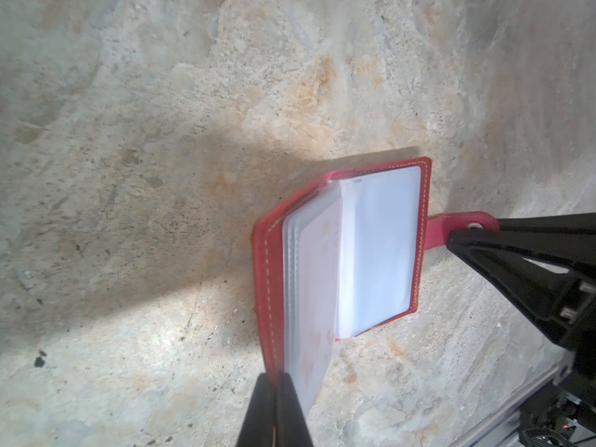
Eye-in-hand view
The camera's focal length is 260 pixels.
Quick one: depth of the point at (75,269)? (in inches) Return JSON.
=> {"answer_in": 3.9}
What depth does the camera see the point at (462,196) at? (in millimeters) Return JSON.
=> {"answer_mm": 209}
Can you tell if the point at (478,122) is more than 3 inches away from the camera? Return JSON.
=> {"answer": true}
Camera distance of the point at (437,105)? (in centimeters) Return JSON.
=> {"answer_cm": 18.1}
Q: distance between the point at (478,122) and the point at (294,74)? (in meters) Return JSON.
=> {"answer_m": 0.148}
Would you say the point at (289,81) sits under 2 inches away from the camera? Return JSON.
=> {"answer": false}
